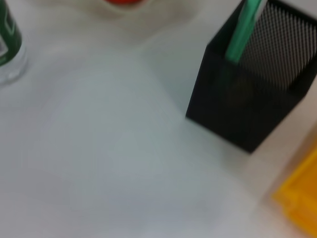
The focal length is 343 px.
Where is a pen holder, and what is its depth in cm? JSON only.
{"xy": [264, 95], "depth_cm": 23.6}
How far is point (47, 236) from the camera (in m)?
0.266
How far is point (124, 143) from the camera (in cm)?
30.5
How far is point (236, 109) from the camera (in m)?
0.270
